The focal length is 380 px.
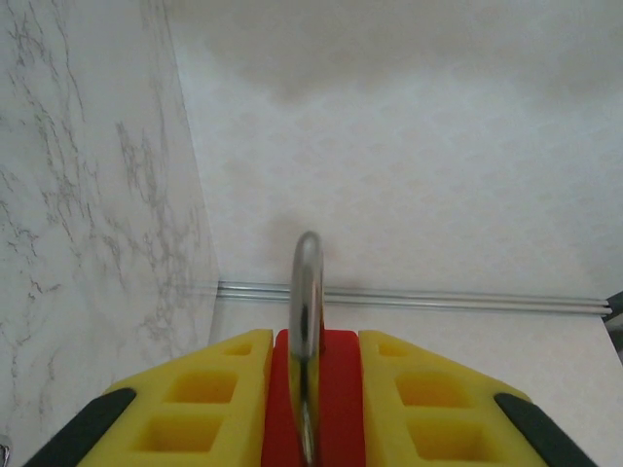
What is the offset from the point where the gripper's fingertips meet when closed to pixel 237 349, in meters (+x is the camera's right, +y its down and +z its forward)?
(-0.017, -0.004, -0.013)

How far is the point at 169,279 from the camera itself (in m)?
0.477

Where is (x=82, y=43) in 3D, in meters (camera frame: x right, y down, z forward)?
(-0.149, -0.123, 0.247)

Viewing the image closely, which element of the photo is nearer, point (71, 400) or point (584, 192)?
point (71, 400)

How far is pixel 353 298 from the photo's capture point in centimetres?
88.2

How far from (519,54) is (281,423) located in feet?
1.560

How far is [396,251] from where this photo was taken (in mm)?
750

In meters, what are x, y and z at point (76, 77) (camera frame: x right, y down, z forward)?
(-0.151, -0.100, 0.243)

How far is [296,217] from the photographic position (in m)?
0.674

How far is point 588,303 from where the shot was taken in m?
0.907

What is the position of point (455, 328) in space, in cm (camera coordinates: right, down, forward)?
(33.8, 22.6, 88.7)

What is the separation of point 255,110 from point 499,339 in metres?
0.761

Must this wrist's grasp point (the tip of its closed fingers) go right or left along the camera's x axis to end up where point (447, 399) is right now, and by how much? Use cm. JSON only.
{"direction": "right", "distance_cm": 2.5}

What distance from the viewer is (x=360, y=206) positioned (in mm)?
640

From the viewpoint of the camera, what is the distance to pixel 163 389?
6.7cm

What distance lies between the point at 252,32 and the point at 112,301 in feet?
1.011

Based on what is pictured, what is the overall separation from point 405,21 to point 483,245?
47.1cm

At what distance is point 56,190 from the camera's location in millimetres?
230

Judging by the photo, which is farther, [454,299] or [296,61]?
[454,299]

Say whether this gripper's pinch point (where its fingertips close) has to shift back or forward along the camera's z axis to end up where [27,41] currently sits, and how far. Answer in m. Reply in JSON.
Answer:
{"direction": "forward", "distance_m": 0.102}

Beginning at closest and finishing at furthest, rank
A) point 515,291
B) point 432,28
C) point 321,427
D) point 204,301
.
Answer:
1. point 321,427
2. point 432,28
3. point 204,301
4. point 515,291

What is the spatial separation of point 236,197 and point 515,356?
717mm

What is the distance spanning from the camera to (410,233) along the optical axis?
694 mm

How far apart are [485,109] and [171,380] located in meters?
0.503

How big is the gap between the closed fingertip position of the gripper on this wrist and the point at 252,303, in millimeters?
809

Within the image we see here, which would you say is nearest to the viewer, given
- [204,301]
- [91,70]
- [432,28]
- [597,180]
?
[91,70]
